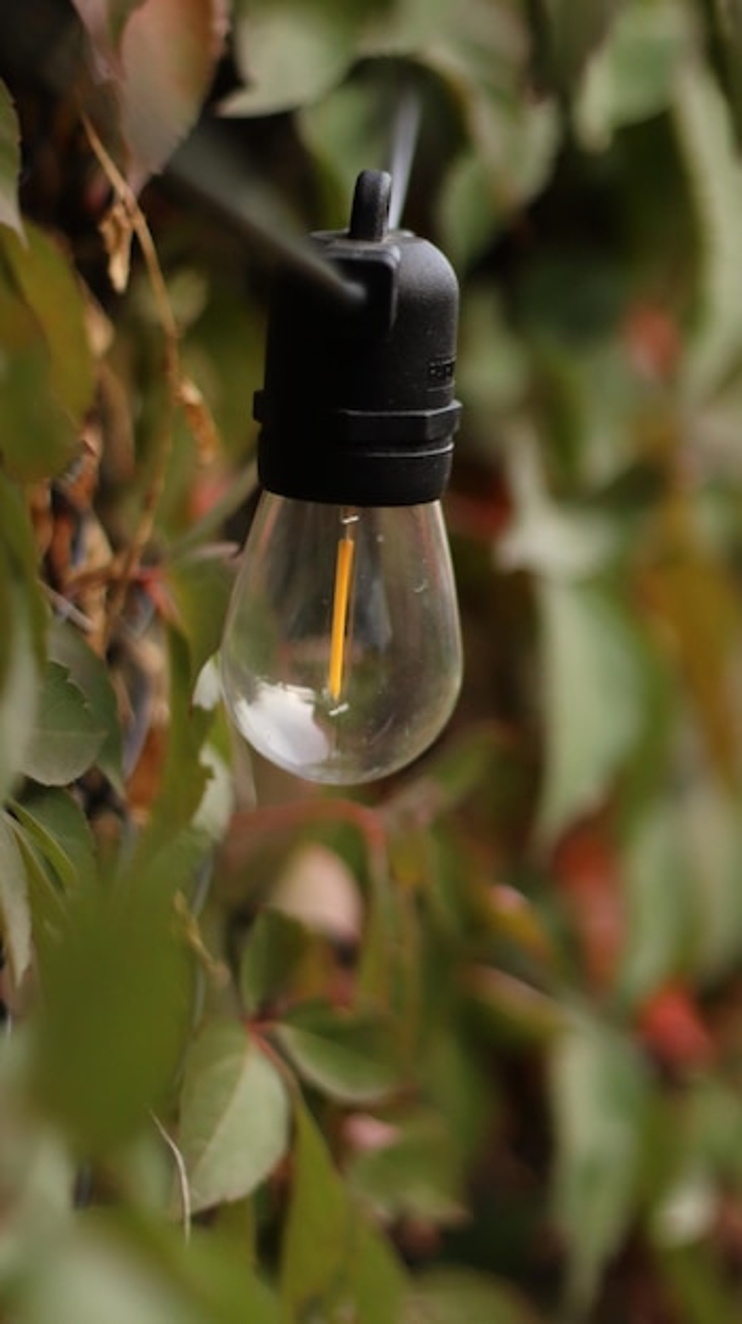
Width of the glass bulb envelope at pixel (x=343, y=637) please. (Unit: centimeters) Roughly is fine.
4 centimeters
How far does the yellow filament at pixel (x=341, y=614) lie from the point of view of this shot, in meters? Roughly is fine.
0.47 meters
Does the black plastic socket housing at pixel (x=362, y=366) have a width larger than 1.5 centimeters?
Yes
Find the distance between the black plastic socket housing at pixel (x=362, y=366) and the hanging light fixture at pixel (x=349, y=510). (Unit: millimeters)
35 millimeters
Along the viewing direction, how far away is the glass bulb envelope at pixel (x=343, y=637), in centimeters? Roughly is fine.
47 centimeters
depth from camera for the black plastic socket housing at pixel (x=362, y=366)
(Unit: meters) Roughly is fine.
0.44 meters
